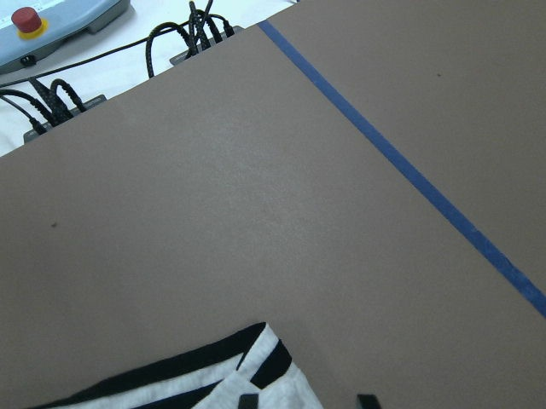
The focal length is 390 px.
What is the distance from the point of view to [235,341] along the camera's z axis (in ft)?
0.72

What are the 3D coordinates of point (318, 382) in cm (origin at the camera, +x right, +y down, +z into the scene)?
(2.4, 9.5, 20.9)

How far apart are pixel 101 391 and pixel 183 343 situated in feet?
0.16

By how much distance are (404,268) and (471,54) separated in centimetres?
19.2

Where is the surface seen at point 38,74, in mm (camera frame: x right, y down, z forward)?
(-264, -144, 440)

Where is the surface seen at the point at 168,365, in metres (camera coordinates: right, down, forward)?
(-0.057, 0.089, 0.214)

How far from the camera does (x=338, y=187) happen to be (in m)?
0.26

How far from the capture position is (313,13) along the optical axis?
0.35m

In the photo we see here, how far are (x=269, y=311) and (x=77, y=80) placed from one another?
0.39m

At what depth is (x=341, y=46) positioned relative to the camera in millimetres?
325

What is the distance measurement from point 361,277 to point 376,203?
0.05 m

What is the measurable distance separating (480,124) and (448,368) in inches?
6.67

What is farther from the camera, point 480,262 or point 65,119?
point 65,119

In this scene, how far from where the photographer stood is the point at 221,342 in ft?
0.72

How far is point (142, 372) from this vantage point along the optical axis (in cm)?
21.4

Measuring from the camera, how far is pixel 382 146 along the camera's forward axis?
27.7 centimetres

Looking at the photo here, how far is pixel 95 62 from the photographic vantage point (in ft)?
1.55

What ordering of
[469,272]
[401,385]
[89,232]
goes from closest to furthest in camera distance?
[401,385], [469,272], [89,232]

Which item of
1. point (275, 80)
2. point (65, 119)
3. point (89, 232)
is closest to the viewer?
point (89, 232)

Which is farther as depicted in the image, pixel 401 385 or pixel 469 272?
pixel 469 272

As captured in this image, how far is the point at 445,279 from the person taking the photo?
9.07 inches

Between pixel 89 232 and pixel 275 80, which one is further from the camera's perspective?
pixel 275 80

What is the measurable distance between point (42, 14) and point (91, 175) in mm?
313
